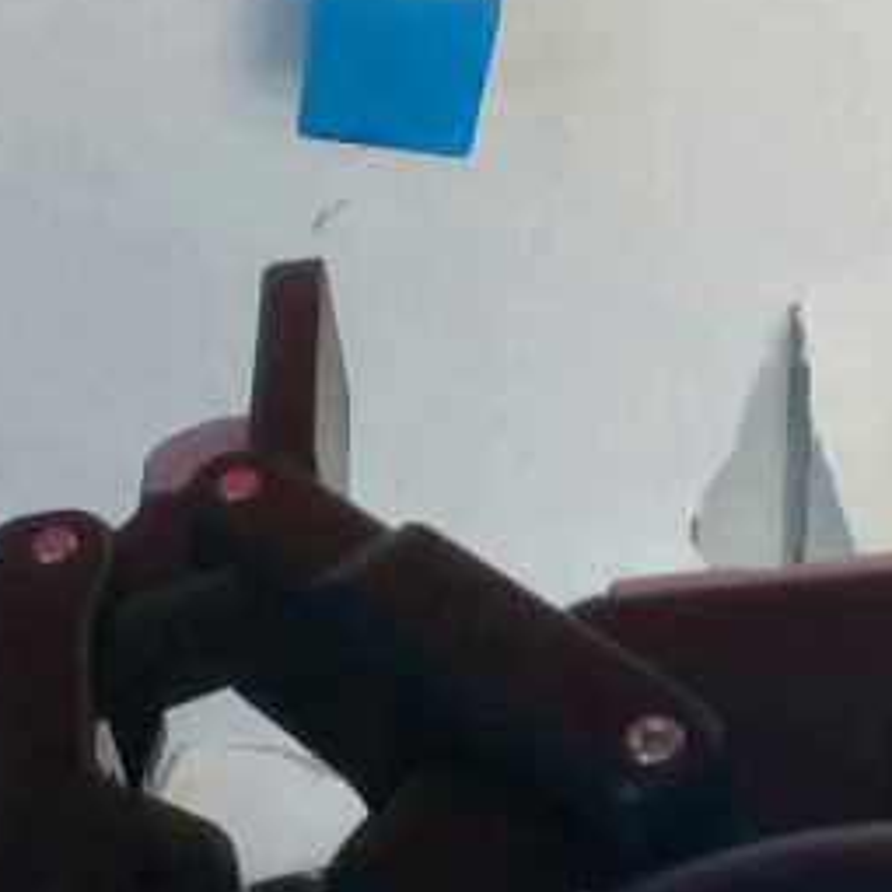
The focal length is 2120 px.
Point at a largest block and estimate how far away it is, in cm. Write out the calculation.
Position in the image: (397, 19)
Endpoints: (307, 13), (498, 33)
Apparent size = √((498 - 307)² + (33 - 13)²) = 192 px
True size ≈ 5.0 cm
Distance from the camera = focal length · true size / apparent size = 2120 · 5.0 / 192 = 55.2 cm
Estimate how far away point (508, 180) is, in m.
0.655
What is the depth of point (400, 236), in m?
0.671
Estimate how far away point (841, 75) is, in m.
0.624
